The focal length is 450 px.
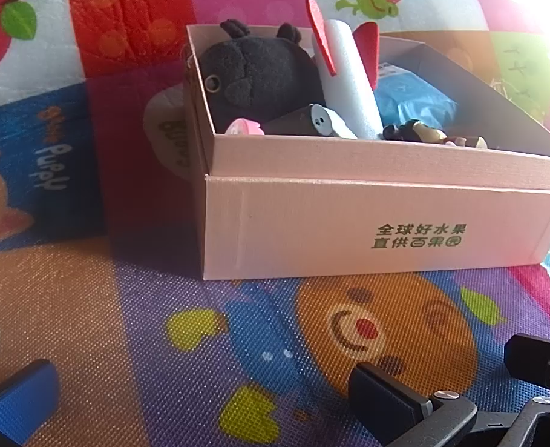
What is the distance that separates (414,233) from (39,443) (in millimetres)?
175

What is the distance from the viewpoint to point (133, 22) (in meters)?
0.335

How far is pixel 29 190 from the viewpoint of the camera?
9.50 inches

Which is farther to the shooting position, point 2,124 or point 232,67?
point 2,124

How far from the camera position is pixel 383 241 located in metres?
0.200

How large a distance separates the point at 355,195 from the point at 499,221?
86mm

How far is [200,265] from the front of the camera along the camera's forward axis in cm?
20.3

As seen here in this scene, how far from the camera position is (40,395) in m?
0.116

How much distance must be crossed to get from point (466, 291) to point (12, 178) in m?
0.273

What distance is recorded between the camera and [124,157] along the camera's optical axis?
0.280 metres

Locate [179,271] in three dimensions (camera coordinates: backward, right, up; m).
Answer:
(-0.199, -0.043, -0.021)

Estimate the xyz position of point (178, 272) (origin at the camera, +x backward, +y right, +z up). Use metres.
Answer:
(-0.197, -0.043, -0.022)

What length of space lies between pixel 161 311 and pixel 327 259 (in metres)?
0.076

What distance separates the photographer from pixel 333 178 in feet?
0.576

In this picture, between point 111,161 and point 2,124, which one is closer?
point 111,161

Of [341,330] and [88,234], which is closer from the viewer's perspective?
[341,330]

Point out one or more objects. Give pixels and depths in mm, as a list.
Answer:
- pink cardboard box [377, 223]: 193 mm
- black plush toy [256, 71]: 263 mm

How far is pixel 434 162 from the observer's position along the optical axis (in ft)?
0.593
